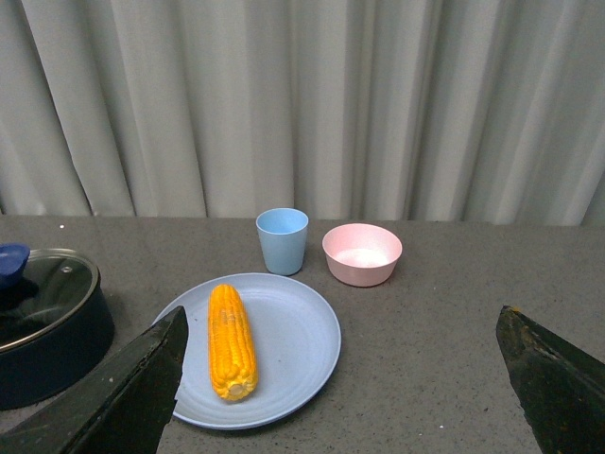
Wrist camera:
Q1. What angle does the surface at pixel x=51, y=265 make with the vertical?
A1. 55°

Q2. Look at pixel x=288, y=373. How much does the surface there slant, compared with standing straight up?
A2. 87°

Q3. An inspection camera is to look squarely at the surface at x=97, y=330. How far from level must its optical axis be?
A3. 4°

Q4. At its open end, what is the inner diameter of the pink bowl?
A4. 11.0 cm

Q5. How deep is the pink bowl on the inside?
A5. 4.3 cm

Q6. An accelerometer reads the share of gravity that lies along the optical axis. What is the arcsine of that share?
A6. 29°

